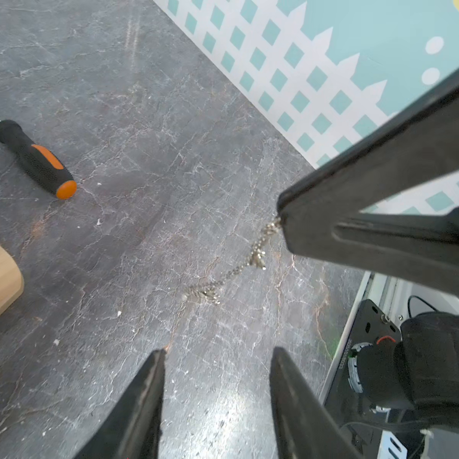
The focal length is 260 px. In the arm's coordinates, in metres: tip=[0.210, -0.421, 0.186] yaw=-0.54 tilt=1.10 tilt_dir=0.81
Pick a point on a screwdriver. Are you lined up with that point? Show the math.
Screwdriver: at (42, 165)
Going straight down, the gripper lands at: (142, 389)
Offset right in the picture ≈ -0.131 m
Offset up in the picture ≈ 0.177 m
Picture right, in the arm's axes = (cos(yaw), sin(yaw)) = (cos(-0.54), sin(-0.54)) = (0.858, -0.514)
Picture up, in the arm's axes = (-sin(yaw), cos(yaw)) = (0.514, 0.858)
Move = offset right × picture right + offset up × picture up = -0.131 × (0.858, -0.514) + 0.177 × (0.514, 0.858) = (-0.021, 0.219) m
New position = tip + move = (0.210, -0.421) + (-0.021, 0.219) = (0.189, -0.202) m
Distance to move = √((-0.021)² + 0.219²) = 0.220 m
Lined up (within 0.02 m)? 0.220 ≥ 0.02, so no
